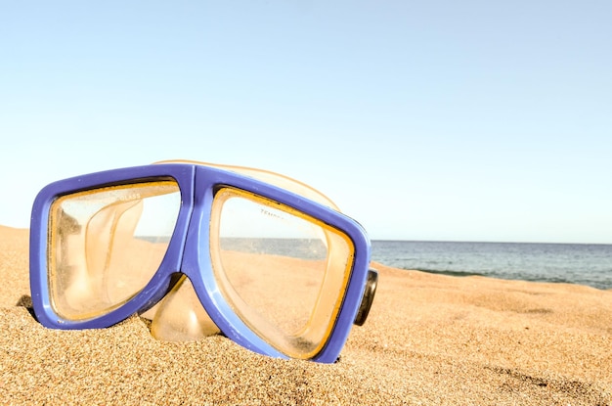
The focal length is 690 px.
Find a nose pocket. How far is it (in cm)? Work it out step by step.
Location: (182, 315)
Edge pixels: (180, 277), (187, 340)
Size in the image = √((187 − 180)² + (340 − 277)²) = 63 px
True size ≈ 2.8 cm
Depth = focal length × true size / size in the image = 690 × 2.8 / 63 = 30.7 cm
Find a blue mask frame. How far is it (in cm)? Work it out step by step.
Location: (196, 254)
Edge pixels: (32, 228), (375, 278)
Size in the image = √((375 − 32)² + (278 − 228)²) = 347 px
True size ≈ 14.9 cm
Depth = focal length × true size / size in the image = 690 × 14.9 / 347 = 29.6 cm
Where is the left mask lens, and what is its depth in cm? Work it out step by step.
Location: (108, 245)
Edge pixels: (53, 306), (167, 180)
Size in the image = √((167 − 53)² + (306 − 180)²) = 170 px
True size ≈ 8.3 cm
Depth = focal length × true size / size in the image = 690 × 8.3 / 170 = 33.7 cm
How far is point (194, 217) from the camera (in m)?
0.296
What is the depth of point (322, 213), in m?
0.294
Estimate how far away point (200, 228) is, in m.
0.296
